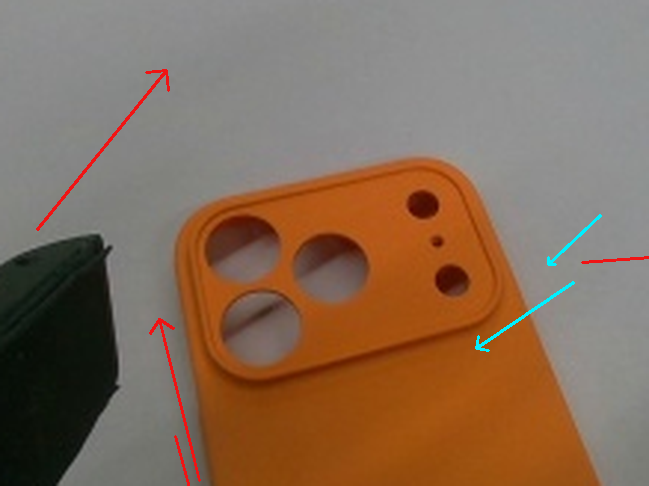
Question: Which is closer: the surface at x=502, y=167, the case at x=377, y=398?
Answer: The case at x=377, y=398

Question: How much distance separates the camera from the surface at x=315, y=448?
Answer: 5.2 inches

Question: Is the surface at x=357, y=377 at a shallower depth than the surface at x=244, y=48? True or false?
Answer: True

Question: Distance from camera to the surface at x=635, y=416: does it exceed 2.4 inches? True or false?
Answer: True

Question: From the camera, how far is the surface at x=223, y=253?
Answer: 6.1 inches

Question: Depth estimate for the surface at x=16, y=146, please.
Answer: 6.9 inches

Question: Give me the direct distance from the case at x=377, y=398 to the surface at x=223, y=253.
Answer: 2.0 inches

